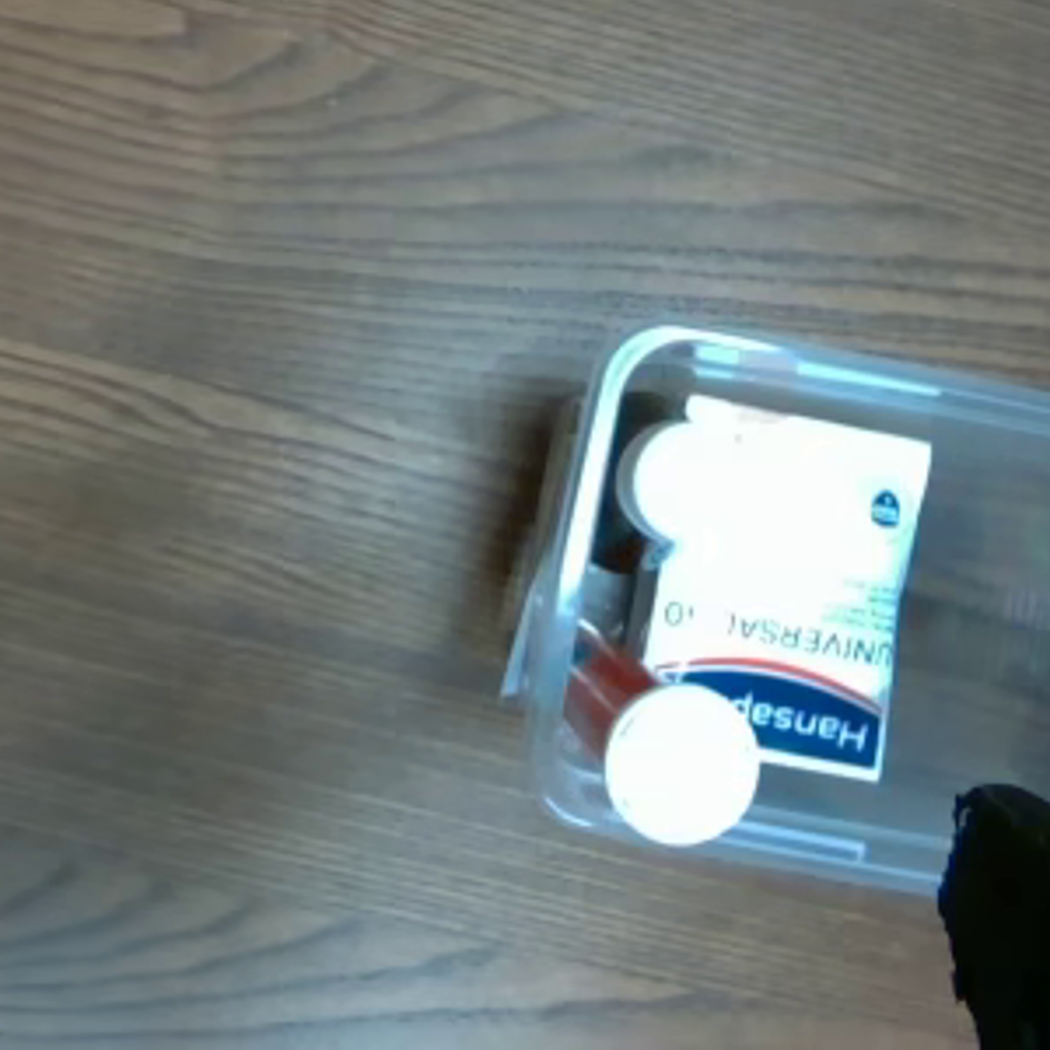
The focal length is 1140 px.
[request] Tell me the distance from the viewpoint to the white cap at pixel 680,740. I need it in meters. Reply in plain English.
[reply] The white cap at pixel 680,740 appears at a camera distance of 0.245 meters.
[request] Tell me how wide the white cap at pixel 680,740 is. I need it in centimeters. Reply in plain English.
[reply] To fit around the white cap at pixel 680,740, the fingers should spread 3.3 centimeters.
